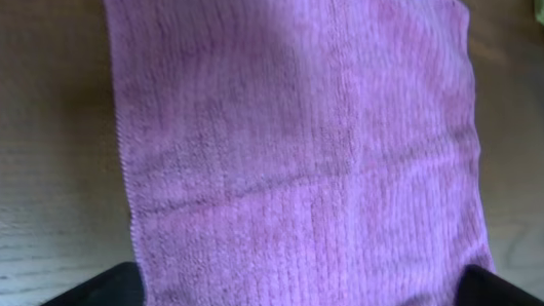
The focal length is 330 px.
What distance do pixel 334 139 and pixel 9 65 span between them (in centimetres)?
18.0

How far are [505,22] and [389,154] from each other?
0.227m

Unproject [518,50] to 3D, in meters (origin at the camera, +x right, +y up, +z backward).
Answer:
(0.278, 0.116, -0.355)

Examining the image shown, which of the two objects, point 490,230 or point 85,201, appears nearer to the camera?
point 85,201

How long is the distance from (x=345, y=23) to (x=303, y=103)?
69 mm

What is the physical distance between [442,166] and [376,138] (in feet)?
0.282

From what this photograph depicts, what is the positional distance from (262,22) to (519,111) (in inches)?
12.87

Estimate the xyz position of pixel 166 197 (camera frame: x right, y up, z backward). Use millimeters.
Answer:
(-57, -24, -185)

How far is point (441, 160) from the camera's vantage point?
0.948ft

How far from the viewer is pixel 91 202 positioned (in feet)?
0.554

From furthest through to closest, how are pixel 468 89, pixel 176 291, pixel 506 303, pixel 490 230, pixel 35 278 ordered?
1. pixel 490 230
2. pixel 468 89
3. pixel 176 291
4. pixel 35 278
5. pixel 506 303

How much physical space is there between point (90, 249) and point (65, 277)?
0.016m

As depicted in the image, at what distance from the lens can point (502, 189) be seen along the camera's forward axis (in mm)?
344

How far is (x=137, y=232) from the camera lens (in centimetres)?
17.8

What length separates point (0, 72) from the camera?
0.502 feet

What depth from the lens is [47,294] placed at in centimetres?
16.1

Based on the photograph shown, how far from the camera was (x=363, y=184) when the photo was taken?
0.247 m

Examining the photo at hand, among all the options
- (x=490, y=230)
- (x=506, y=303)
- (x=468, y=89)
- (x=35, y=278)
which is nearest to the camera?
(x=506, y=303)

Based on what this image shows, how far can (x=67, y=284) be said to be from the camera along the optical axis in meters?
0.164

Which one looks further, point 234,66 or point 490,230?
point 490,230

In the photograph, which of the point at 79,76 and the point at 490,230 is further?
the point at 490,230

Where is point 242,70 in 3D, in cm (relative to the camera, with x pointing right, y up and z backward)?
(-1.7, 5.0, -20.4)

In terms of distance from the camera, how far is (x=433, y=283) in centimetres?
28.7
